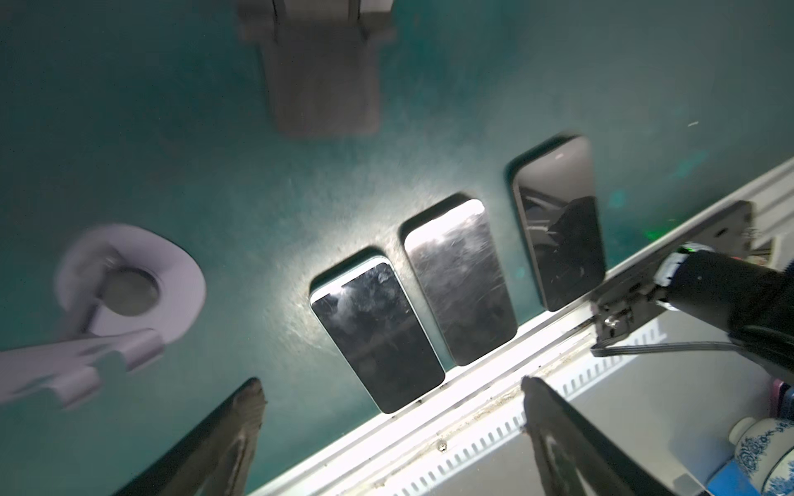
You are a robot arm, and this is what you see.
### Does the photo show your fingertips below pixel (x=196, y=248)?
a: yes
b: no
a

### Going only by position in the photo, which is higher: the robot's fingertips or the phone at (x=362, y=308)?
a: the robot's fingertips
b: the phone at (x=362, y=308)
b

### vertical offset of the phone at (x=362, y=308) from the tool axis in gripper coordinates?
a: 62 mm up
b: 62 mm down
b

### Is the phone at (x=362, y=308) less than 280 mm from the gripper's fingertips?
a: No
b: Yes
b

